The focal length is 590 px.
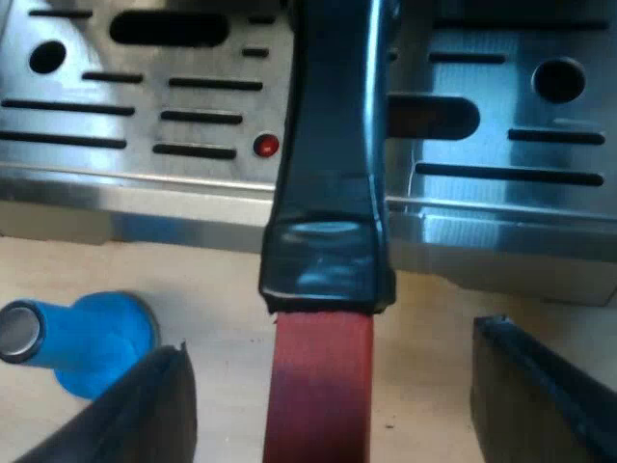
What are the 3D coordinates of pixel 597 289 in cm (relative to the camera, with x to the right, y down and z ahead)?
(10.8, 1.8, 22.8)

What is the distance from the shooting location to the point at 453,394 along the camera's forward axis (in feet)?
0.838

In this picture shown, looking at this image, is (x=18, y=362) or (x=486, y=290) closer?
(x=18, y=362)

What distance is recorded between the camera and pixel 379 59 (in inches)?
5.07

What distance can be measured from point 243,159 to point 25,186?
0.098 m

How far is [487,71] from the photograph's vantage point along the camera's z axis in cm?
23.1

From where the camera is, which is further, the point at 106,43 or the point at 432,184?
the point at 106,43

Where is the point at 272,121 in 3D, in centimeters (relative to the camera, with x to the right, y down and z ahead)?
(-1.8, -5.0, 24.3)

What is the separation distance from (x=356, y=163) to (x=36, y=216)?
201mm

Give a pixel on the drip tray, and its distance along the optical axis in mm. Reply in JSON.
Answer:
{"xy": [193, 106], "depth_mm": 252}

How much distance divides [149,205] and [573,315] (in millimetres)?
186

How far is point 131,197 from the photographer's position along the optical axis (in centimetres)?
24.7

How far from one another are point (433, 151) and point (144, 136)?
12.1 cm

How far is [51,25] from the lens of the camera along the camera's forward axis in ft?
0.903

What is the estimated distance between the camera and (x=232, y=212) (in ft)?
0.780

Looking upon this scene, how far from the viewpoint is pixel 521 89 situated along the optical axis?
227mm

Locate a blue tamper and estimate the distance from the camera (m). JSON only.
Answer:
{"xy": [82, 338], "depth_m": 0.244}

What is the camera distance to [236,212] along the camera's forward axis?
237 millimetres

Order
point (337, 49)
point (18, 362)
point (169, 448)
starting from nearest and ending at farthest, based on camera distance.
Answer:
point (169, 448) → point (337, 49) → point (18, 362)
